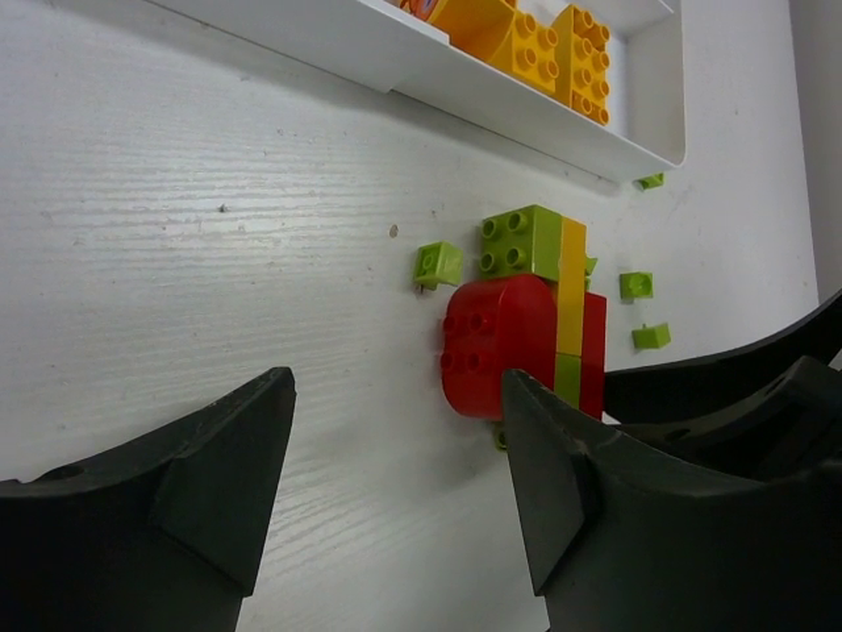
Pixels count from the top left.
Operator: Suppose the image is cut in two down the middle and only the left piece is saved. Is the lime green brick @ x=569, y=365 in the saved piece?
Robot: No
Operator: When passing the green lego @ x=437, y=263 over to the lime green brick @ x=569, y=365, does the object travel rightward in the photo?
Robot: Yes
